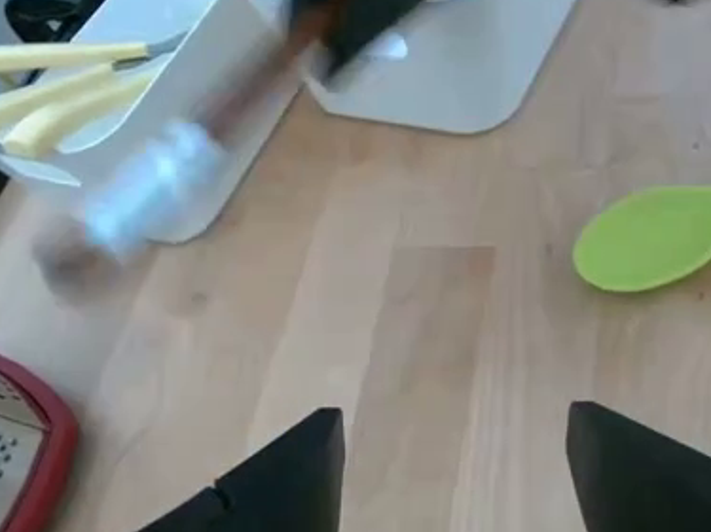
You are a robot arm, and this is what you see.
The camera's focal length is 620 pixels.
Q: Should a hand pushing the pale yellow handle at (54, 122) toward the gripper rest on its left side, camera's view?
A: yes
Q: If the hand sits mid-frame, which side of it, right or left, has more room to spare because of the pale yellow handle?
A: right
